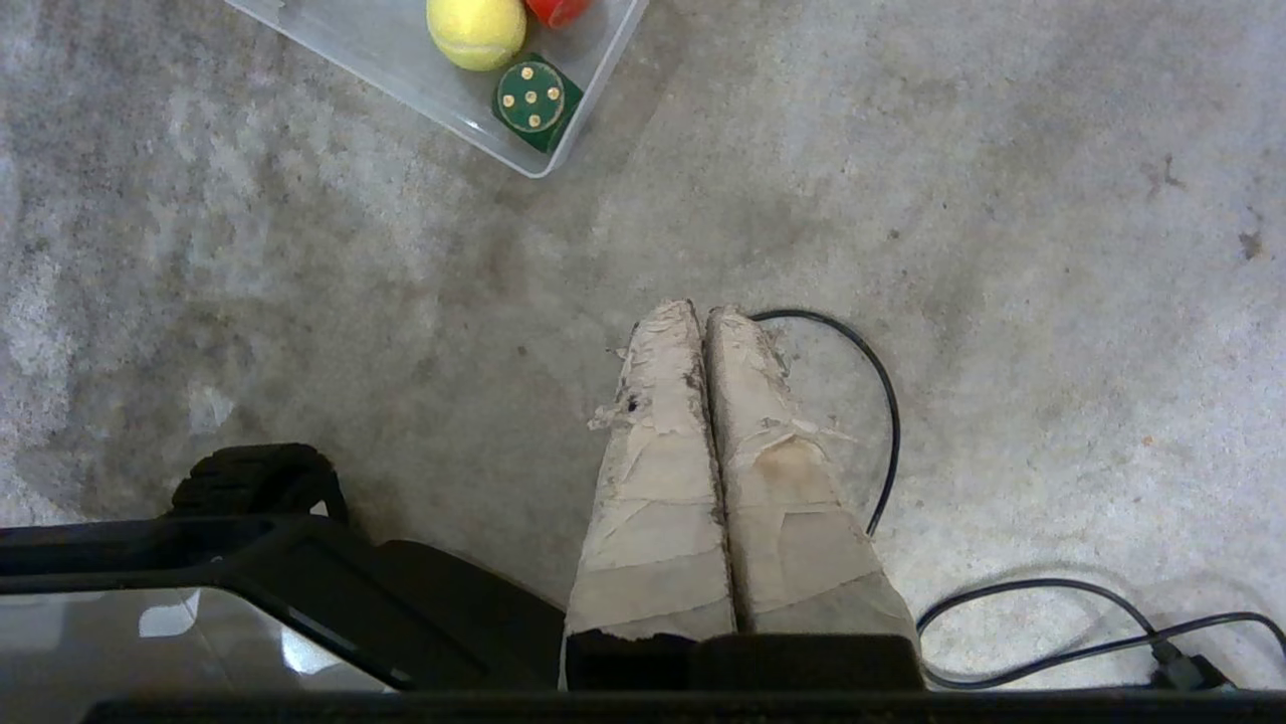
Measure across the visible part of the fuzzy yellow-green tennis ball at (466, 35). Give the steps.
Real size ≈ 6.2 cm
Endpoints: (431, 35), (524, 35)
Size in the image = 524 − 431 = 93 px
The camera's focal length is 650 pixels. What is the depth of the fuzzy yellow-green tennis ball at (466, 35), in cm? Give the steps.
Depth = focal length × real size / size in the image = 650 × 6.2 / 93 = 43.3 cm
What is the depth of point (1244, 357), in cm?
48.5
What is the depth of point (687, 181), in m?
0.478
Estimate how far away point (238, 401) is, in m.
0.533
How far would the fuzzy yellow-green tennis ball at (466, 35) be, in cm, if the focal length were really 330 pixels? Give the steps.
Depth = focal length × real size / size in the image = 330 × 6.2 / 93 = 22.0 cm
